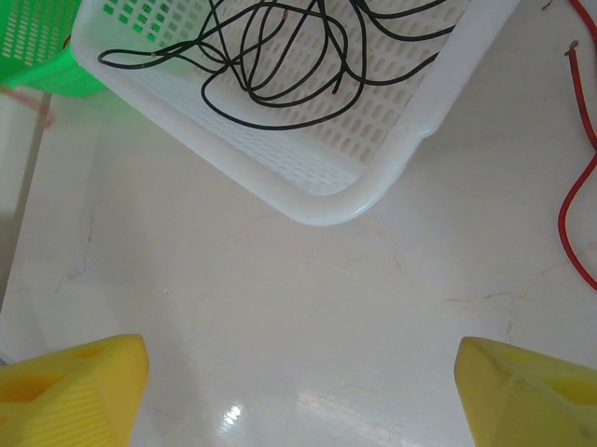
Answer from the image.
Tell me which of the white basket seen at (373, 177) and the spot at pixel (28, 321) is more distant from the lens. The spot at pixel (28, 321)
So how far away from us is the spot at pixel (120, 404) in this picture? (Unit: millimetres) 83 millimetres
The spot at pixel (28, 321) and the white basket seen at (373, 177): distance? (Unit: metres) 0.558 metres
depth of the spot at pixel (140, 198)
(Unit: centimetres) 41.1 centimetres
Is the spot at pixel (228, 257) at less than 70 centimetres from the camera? Yes
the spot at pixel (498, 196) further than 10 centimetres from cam Yes
